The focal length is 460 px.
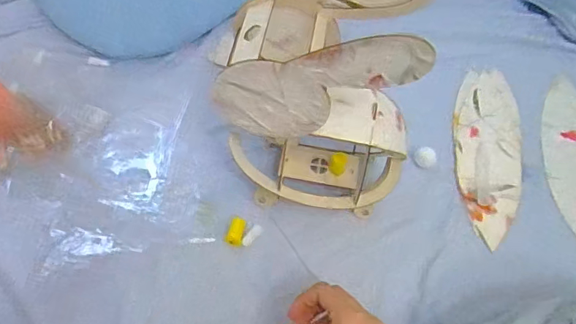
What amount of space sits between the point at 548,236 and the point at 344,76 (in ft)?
1.274

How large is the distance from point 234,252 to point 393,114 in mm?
245

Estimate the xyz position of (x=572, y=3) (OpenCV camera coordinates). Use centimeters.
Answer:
(44.7, -24.9, 75.0)

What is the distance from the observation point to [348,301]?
0.430 meters

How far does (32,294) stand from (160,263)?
149mm

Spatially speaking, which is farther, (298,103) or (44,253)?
(44,253)

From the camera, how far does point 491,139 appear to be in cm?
66.4

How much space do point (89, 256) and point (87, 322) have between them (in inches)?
3.10

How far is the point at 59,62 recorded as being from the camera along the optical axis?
72.2 cm

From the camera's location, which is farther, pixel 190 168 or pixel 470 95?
pixel 470 95

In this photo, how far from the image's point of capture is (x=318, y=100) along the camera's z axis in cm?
42.1

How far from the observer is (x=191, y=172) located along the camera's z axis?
61.4 centimetres

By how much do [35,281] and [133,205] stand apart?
5.53 inches

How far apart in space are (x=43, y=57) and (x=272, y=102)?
0.496 m

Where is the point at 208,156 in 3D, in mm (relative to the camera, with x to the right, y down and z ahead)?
(-109, -8, 626)

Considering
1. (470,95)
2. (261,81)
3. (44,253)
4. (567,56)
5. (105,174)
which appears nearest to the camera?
(261,81)

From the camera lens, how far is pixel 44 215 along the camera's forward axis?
0.579m

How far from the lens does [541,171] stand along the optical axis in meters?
0.652

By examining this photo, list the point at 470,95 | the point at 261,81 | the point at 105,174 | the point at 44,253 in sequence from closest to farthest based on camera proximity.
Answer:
the point at 261,81, the point at 44,253, the point at 105,174, the point at 470,95

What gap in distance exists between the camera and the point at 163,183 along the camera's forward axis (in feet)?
1.982

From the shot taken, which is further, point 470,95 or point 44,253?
point 470,95

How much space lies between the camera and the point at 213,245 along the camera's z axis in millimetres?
562

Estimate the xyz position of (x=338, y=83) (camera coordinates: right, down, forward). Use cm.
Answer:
(4.3, -6.7, 39.8)
